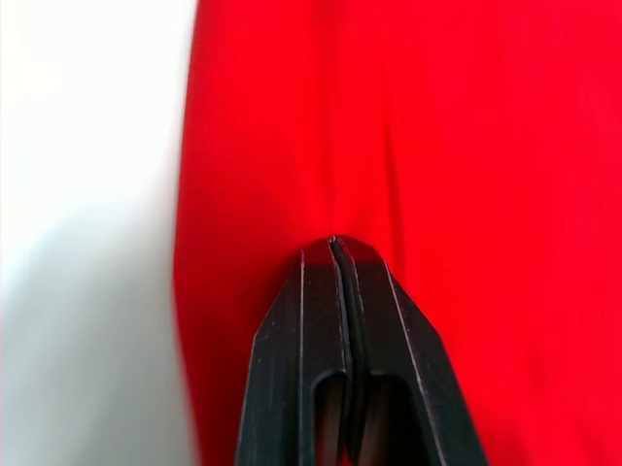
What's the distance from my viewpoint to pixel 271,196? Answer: 9.5 cm
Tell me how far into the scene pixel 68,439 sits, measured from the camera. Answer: 7.7 cm
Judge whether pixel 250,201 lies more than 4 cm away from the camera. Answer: Yes
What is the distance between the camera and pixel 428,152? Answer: 10.9 cm
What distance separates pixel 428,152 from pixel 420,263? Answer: 3.3 cm
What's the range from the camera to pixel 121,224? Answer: 9.2 cm
